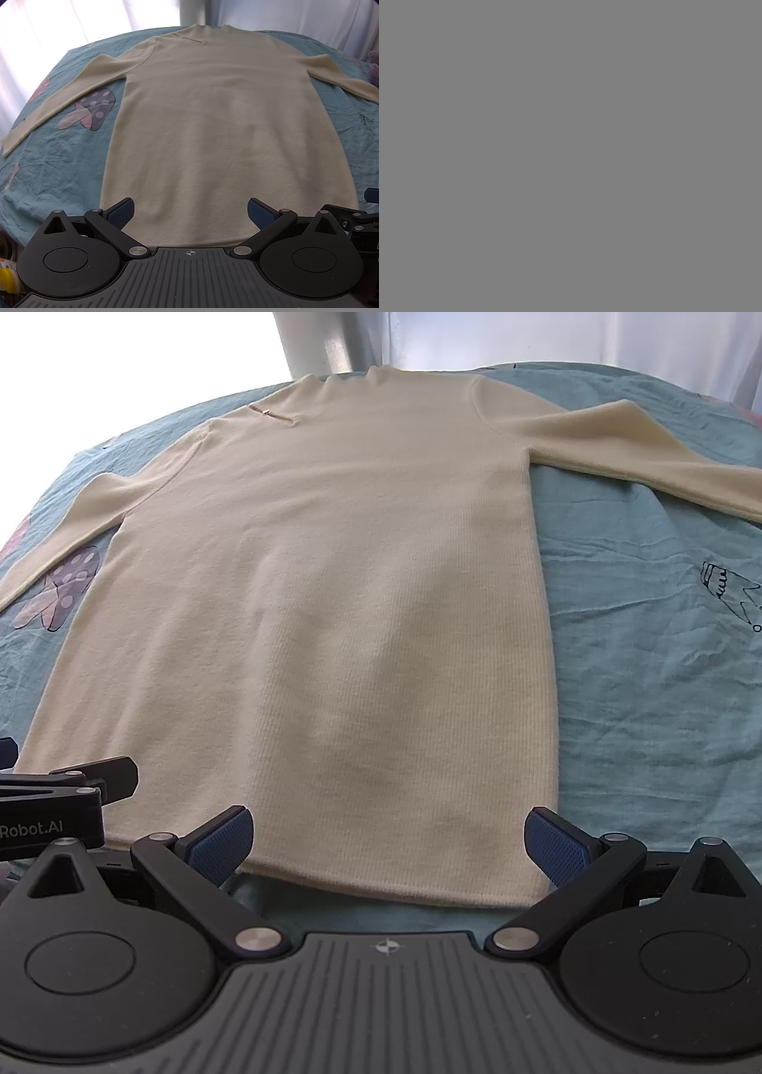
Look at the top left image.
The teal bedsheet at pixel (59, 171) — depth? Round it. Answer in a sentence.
From the viewpoint of this photo, the teal bedsheet at pixel (59, 171) is 25 centimeters away.
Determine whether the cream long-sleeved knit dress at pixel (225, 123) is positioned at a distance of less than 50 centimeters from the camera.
yes
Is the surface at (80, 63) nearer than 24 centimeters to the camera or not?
no
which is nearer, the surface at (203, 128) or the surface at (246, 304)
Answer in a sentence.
Between the surface at (203, 128) and the surface at (246, 304), the one more in the foreground is the surface at (246, 304).
